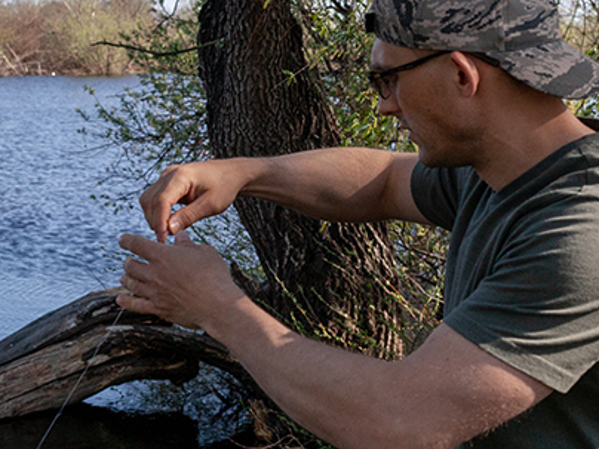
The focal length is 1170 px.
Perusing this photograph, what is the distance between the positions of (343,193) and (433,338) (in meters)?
1.00

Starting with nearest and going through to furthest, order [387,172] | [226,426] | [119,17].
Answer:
1. [387,172]
2. [226,426]
3. [119,17]

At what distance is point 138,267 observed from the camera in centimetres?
220

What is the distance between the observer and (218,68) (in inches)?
265

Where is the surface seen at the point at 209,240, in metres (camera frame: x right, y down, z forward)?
(-0.70, 0.13, 9.10)

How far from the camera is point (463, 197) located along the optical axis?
2.31m

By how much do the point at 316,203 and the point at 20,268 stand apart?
394 inches

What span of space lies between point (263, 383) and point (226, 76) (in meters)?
4.86

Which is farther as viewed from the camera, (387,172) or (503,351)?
(387,172)

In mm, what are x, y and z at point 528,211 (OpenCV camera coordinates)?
(360, -23, 1929)

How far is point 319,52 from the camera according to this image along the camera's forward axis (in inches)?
253

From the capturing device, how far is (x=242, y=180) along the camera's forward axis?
2.73 metres

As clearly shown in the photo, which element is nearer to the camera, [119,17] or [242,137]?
[242,137]

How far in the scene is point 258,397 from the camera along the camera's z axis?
7.39 m

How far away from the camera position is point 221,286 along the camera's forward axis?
2.00 meters

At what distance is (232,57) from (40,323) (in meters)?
2.24

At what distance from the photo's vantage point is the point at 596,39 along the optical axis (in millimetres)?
7053

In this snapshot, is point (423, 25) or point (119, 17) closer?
point (423, 25)

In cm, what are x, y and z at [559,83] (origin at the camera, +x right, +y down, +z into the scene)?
(42, -23, 196)

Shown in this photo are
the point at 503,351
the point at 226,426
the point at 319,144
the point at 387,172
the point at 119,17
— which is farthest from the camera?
the point at 119,17

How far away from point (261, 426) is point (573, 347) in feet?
18.6

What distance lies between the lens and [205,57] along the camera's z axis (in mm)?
6785

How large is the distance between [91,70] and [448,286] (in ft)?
163
